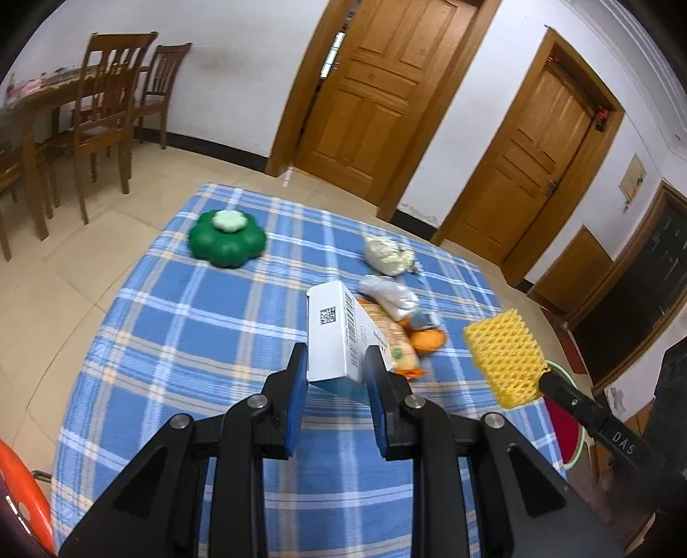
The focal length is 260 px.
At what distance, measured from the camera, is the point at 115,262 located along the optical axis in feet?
2.623

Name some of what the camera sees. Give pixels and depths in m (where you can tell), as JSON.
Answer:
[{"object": "desk", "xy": [172, 326], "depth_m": 0.196}, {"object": "white medicine box", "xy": [333, 335], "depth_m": 0.118}, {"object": "crumpled clear bag", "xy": [389, 294]}, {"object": "snack wrapper", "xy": [393, 339]}, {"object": "green flower-shaped box", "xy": [226, 243], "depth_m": 0.261}]

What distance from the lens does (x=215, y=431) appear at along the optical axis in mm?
64

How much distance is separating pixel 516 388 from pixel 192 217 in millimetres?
407

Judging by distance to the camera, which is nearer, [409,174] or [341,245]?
[341,245]

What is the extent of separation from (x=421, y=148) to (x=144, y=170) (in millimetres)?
1869

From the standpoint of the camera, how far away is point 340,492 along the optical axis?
150 mm

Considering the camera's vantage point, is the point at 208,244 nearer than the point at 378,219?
Yes

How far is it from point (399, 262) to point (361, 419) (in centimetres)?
21.3

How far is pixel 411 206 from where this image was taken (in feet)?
5.793

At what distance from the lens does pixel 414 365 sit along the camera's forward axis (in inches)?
9.41

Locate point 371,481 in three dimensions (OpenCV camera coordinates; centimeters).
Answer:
(2.4, 15.4, 16.2)

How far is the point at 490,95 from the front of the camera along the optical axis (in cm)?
114.7

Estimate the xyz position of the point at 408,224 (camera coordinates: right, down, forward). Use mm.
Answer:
(501, -433, 1855)

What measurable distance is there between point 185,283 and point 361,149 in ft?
6.219

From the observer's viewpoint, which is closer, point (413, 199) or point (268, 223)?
point (268, 223)

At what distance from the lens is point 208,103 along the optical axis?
1433mm

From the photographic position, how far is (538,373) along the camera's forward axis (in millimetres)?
162
